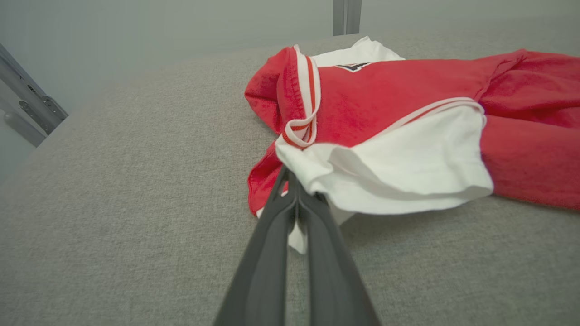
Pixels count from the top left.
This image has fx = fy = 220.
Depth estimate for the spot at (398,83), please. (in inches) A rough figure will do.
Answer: Depth: 7 inches.
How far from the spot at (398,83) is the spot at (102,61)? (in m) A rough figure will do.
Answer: Somewhere around 0.84 metres.
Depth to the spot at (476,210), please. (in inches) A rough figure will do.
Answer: The spot at (476,210) sits about 5 inches away.
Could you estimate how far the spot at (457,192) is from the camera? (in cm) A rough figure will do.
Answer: Its depth is about 11 centimetres.
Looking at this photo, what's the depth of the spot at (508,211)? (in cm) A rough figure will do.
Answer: 13 centimetres, roughly.
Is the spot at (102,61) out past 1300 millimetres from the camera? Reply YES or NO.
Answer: NO
